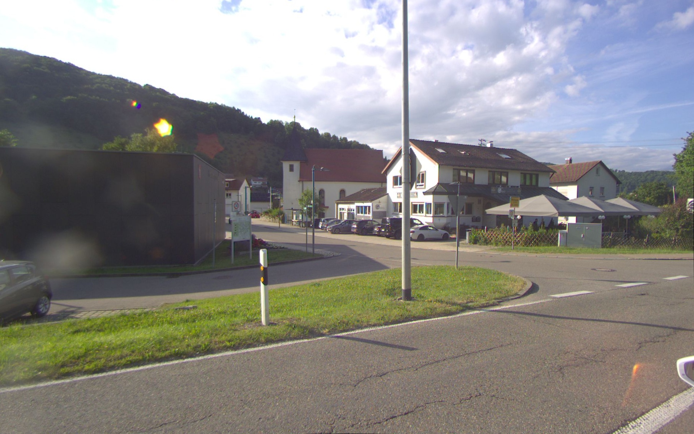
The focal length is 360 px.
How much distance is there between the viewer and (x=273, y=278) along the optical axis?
44.1ft

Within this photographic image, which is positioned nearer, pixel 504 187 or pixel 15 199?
pixel 15 199

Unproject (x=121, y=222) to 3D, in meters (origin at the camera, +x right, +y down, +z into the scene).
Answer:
(-11.66, 0.17, 18.21)

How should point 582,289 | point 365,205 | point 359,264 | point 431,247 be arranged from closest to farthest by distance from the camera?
point 582,289
point 359,264
point 431,247
point 365,205

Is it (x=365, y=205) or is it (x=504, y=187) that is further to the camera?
(x=365, y=205)

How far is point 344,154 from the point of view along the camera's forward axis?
70639 millimetres

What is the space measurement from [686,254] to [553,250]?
5.73 m

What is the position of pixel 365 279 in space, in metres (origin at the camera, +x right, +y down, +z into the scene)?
(0.52, 1.82, 11.24)

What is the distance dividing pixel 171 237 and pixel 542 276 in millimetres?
17171

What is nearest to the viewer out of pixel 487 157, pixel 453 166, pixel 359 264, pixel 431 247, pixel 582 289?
pixel 582 289

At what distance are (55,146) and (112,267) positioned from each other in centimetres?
649

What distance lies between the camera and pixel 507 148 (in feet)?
148

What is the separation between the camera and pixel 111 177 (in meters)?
18.0

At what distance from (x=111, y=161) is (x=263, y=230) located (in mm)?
23388

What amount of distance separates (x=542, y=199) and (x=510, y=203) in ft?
18.4

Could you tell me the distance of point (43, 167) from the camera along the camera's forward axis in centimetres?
1722

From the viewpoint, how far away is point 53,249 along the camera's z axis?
17523 millimetres

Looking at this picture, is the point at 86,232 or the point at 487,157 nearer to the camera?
the point at 86,232

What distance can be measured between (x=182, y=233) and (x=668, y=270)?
20722 mm

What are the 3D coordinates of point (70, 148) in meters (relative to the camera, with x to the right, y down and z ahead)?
(-13.67, -3.36, 17.44)

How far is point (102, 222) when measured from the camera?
17994 mm

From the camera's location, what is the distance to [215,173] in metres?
28.0

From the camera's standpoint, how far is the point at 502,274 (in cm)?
1021
